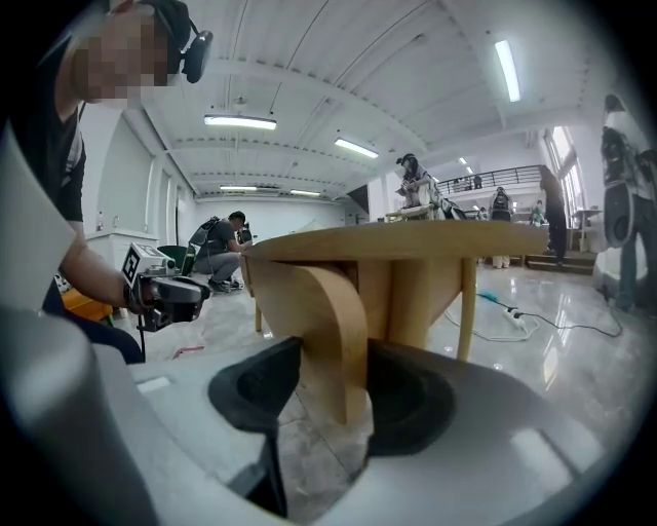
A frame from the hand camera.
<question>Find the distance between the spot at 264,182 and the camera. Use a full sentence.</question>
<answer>The spot at 264,182 is at a depth of 4.48 m.</answer>
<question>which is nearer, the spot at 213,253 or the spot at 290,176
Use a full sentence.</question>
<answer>Of the spot at 213,253 and the spot at 290,176, the lower depth value goes to the spot at 213,253.</answer>
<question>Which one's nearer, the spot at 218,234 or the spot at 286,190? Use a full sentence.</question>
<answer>Of the spot at 218,234 and the spot at 286,190, nearest the camera position is the spot at 218,234.</answer>
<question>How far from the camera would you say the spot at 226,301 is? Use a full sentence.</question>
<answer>Relative to the camera, the spot at 226,301 sits at a depth of 1.32 m.</answer>
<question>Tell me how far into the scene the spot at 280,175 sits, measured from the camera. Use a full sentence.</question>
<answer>From the viewpoint of this photo, the spot at 280,175 is 4.55 m away.</answer>
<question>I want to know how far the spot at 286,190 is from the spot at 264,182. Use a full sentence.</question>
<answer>The direct distance between the spot at 286,190 and the spot at 264,182 works out to 0.92 m.</answer>
